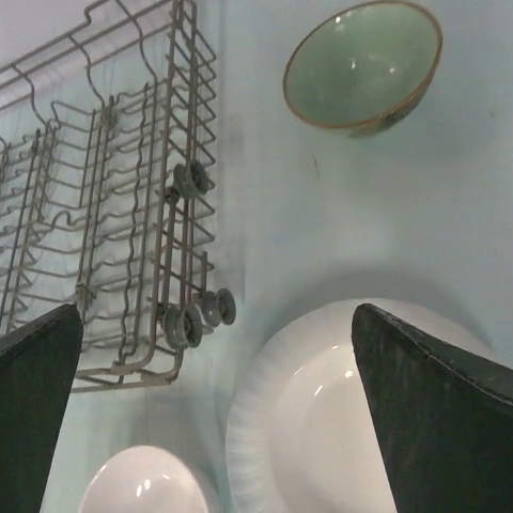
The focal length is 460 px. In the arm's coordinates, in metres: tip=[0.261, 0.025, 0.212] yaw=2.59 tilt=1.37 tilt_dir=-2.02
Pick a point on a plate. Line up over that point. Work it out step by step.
Plate: at (301, 448)
Spot straight below the gripper: (367, 401)
Gap right in the image ≈ -0.042 m
Gap up in the image ≈ -0.028 m
Image right, in the arm's axes = (cos(yaw), sin(yaw)) = (cos(2.59), sin(2.59)) = (-0.852, 0.524)
Image up, in the arm's axes = (-sin(yaw), cos(yaw)) = (-0.524, -0.852)
Move = gap right · image right + gap up · image up = -0.042 · (-0.852, 0.524) + (-0.028) · (-0.524, -0.852) = (0.050, 0.002) m
Goal = tip + move = (0.261, 0.025) + (0.050, 0.002) = (0.311, 0.027) m
Distance to move = √(0.050² + 0.002²) = 0.050 m
Already lined up (within 0.02 m)? 0.050 ≥ 0.02, so no
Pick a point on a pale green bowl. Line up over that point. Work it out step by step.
Pale green bowl: at (361, 64)
Spot straight below the gripper: (367, 401)
Gap right in the image ≈ 0.044 m
Gap up in the image ≈ 0.266 m
Image right, in the arm's axes = (cos(yaw), sin(yaw)) = (cos(2.59), sin(2.59)) = (-0.852, 0.524)
Image up, in the arm's axes = (-sin(yaw), cos(yaw)) = (-0.524, -0.852)
Move = gap right · image right + gap up · image up = 0.044 · (-0.852, 0.524) + 0.266 · (-0.524, -0.852) = (-0.177, -0.204) m
Goal = tip + move = (0.261, 0.025) + (-0.177, -0.204) = (0.084, -0.179) m
Distance to move = √((-0.177)² + (-0.204)²) = 0.270 m
Already lined up (within 0.02 m)? 0.270 ≥ 0.02, so no
